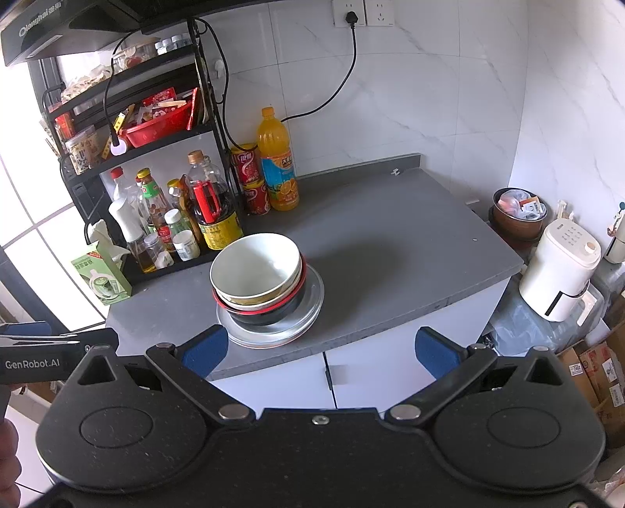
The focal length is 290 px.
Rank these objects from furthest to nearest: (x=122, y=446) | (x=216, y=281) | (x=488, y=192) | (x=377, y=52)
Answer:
(x=488, y=192) > (x=377, y=52) > (x=216, y=281) > (x=122, y=446)

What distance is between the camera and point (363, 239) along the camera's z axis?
66.8 cm

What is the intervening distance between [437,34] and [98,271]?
3.678 ft

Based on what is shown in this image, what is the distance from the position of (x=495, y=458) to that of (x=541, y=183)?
1.29 metres

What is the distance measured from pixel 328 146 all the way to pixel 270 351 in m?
0.58

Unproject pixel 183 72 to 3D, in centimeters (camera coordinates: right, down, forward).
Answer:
(-32.4, -43.5, 52.3)

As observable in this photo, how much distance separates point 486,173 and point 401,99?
546 mm

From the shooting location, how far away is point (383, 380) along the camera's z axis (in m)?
0.71

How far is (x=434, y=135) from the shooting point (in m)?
0.86

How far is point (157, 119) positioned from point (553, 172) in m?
1.29

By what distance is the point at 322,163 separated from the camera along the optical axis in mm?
825

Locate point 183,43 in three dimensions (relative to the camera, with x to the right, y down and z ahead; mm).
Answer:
(-278, -432, 418)

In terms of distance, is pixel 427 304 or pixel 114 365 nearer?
pixel 114 365

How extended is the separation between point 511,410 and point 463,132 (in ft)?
3.50

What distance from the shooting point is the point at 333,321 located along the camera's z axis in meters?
0.52

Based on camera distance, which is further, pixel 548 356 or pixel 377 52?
pixel 377 52

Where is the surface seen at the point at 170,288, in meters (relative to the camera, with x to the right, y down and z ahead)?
(-0.358, 0.074, 0.619)

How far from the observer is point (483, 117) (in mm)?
855

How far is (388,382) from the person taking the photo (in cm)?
73.8

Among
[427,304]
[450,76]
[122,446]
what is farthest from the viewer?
[450,76]

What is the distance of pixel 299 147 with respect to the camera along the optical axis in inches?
30.30

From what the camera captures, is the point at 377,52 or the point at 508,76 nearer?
the point at 377,52

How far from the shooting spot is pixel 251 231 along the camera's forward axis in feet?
2.42
